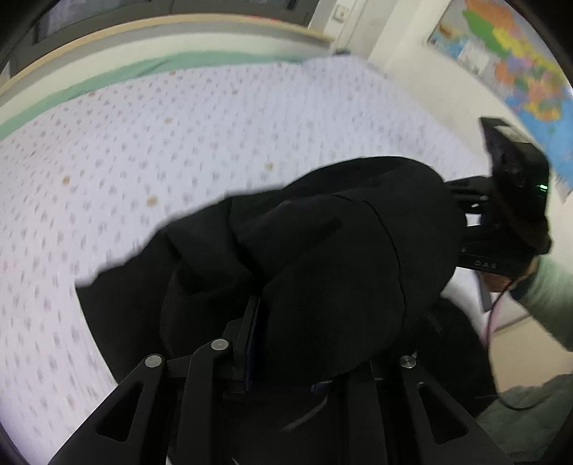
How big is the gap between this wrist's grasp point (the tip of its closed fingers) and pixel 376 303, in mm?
63

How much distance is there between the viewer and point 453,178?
0.501m

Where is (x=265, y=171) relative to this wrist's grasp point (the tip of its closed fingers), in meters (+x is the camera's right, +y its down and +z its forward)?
(-0.026, -0.160, 0.243)

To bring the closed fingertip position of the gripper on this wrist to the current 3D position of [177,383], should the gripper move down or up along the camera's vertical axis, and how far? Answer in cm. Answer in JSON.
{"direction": "down", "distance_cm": 1.9}

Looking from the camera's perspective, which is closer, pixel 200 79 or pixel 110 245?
pixel 110 245

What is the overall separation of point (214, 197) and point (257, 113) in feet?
0.935

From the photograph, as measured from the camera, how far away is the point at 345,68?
583mm

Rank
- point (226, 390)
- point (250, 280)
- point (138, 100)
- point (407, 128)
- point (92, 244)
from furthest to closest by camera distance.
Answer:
point (407, 128) > point (138, 100) > point (92, 244) > point (250, 280) > point (226, 390)

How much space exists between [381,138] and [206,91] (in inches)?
19.88

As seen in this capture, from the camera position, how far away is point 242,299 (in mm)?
126

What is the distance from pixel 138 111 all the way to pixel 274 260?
478 mm

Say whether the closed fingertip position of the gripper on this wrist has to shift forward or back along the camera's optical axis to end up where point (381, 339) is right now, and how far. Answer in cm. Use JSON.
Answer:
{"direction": "back", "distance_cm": 5.7}

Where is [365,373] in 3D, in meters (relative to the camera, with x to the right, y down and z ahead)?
(0.030, 0.046, 0.065)

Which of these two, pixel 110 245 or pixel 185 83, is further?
pixel 185 83

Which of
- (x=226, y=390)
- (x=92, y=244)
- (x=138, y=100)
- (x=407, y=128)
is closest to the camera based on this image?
(x=226, y=390)

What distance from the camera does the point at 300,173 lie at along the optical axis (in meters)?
0.405

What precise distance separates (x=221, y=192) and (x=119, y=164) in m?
0.196

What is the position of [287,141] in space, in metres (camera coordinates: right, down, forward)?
(0.014, -0.220, 0.443)

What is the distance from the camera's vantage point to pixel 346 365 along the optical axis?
0.070 m

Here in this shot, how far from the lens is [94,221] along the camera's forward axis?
231mm

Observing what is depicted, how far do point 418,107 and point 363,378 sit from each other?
34.71 inches

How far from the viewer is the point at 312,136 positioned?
1.564ft

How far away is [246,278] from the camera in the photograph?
0.125m

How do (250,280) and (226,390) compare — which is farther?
(250,280)

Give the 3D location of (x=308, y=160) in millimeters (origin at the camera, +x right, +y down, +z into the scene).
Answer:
(58, -171, 433)

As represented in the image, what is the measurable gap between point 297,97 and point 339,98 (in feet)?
0.506

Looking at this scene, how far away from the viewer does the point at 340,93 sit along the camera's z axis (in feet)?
1.916
